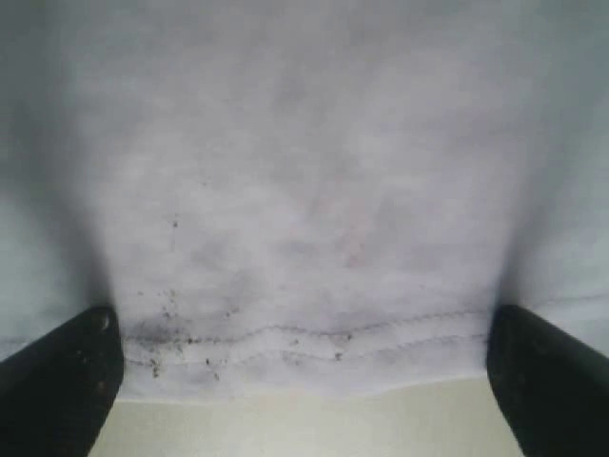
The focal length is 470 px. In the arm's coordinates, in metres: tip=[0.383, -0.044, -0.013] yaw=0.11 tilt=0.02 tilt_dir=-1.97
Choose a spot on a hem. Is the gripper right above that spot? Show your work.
Hem: pixel (304, 344)
Where the gripper would land: (309, 343)
Error right in the image ≈ -0.001 m
Error up in the image ≈ -0.001 m
Image right, in the arm's axes = (cos(yaw), sin(yaw)) = (cos(0.11), sin(0.11)) = (0.994, 0.110)
Image up, in the arm's axes = (-sin(yaw), cos(yaw)) = (-0.110, 0.994)
Move = error right · image right + error up · image up = -0.001 · (0.994, 0.110) + (-0.001) · (-0.110, 0.994) = (-0.001, -0.001) m
Target = tip + move = (0.383, -0.044) + (-0.001, -0.001) = (0.382, -0.045) m
Distance to move = √((-0.001)² + (-0.001)²) = 0.001 m
Lined up (within 0.02 m)? 0.001 < 0.02, so yes
